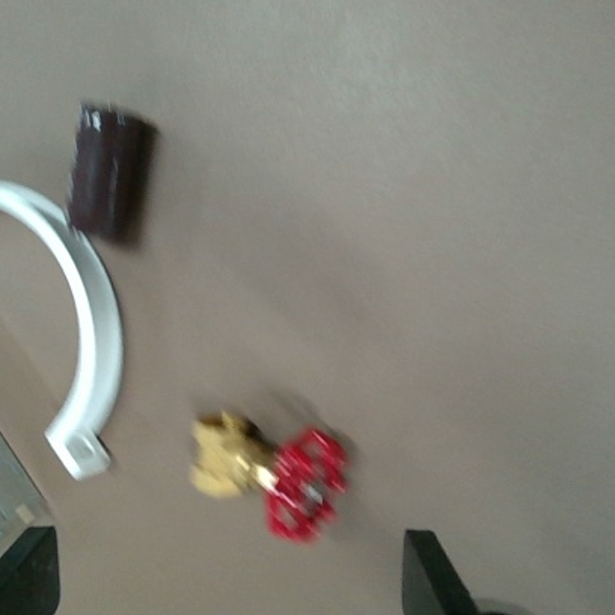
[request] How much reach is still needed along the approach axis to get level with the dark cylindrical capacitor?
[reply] 12.3 cm
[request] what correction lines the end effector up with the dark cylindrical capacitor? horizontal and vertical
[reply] left by 6.4 cm and up by 13.1 cm
